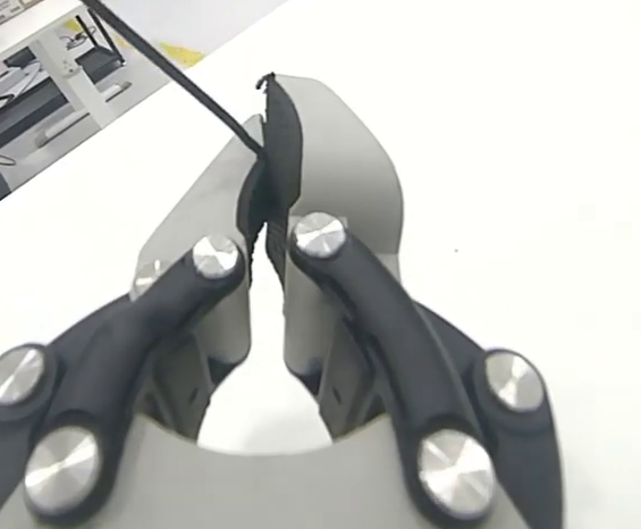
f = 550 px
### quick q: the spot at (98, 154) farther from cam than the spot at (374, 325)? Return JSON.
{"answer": true}

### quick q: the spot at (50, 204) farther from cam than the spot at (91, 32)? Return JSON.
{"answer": false}

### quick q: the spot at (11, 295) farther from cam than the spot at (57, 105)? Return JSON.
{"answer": false}

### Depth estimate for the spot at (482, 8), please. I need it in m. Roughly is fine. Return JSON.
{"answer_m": 0.41}

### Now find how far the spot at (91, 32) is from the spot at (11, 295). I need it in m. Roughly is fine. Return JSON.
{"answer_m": 2.54}

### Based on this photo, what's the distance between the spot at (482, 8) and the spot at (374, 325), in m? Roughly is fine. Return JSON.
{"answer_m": 0.42}

